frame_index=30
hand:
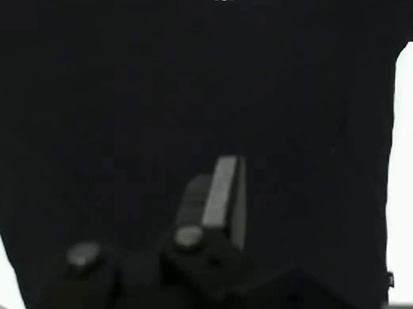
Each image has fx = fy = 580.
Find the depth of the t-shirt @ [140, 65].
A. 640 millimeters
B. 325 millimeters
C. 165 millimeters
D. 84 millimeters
A. 640 millimeters
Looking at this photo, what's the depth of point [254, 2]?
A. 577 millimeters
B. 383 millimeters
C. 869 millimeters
A. 577 millimeters
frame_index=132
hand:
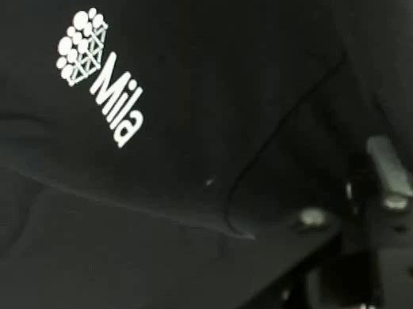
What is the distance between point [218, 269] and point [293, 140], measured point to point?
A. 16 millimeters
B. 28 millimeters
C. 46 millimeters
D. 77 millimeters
D. 77 millimeters
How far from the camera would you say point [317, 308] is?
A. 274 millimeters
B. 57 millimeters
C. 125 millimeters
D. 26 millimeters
C. 125 millimeters
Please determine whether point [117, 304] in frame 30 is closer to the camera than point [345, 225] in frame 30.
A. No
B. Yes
B. Yes
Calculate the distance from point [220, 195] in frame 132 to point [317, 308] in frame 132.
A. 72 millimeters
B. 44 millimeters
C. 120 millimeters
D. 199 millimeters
A. 72 millimeters
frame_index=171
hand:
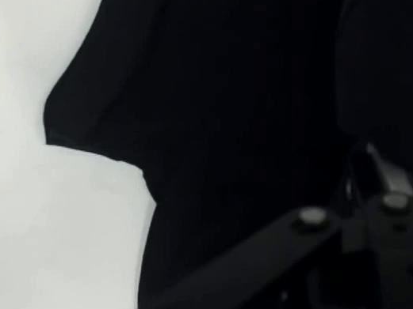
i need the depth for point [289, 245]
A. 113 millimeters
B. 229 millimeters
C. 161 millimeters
A. 113 millimeters
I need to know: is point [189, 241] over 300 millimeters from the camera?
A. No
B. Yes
B. Yes
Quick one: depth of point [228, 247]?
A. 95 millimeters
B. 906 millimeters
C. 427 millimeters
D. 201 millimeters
C. 427 millimeters
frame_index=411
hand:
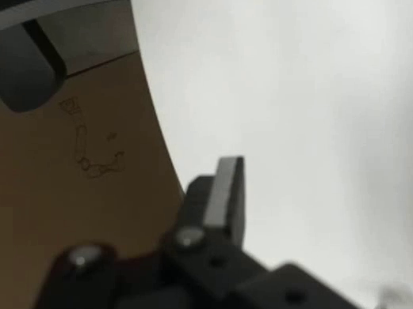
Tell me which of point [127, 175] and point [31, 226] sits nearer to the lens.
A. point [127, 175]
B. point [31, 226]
B. point [31, 226]
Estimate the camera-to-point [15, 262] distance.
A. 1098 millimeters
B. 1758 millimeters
A. 1098 millimeters
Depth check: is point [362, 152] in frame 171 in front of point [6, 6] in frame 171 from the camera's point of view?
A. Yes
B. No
A. Yes
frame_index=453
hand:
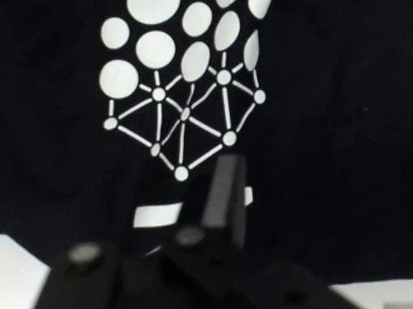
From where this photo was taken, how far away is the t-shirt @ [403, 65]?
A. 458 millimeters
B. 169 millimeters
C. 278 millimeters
C. 278 millimeters
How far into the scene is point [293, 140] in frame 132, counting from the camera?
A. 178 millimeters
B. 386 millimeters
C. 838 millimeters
A. 178 millimeters
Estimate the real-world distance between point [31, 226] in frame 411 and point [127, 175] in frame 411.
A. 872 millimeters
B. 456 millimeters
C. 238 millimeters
C. 238 millimeters
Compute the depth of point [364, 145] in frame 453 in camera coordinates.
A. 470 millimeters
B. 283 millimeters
B. 283 millimeters
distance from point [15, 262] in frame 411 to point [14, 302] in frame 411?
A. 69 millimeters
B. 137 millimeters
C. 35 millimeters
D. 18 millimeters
A. 69 millimeters
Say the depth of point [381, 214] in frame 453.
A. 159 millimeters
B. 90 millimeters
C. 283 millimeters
C. 283 millimeters
